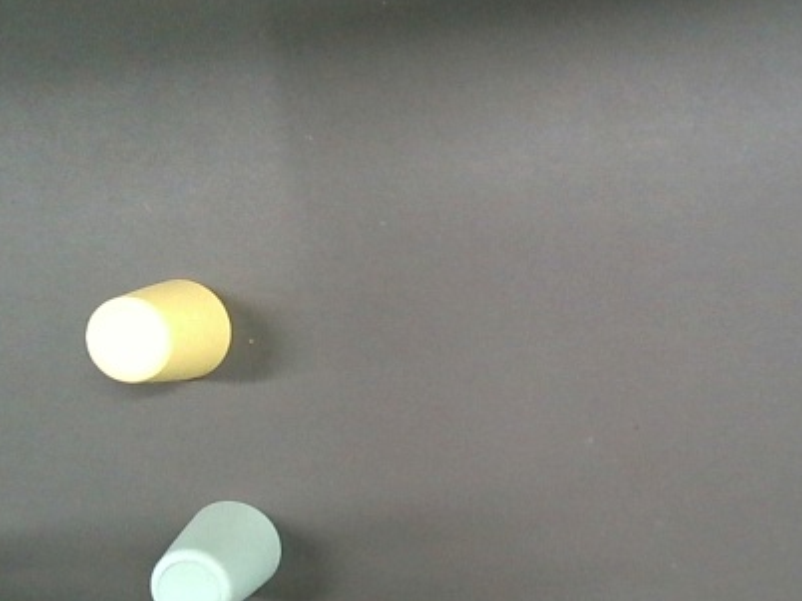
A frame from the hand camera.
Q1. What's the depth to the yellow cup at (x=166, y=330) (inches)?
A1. 20.0 in

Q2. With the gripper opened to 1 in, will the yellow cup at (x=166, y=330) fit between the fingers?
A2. Nope

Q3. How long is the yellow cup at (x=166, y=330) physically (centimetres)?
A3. 10.1 cm

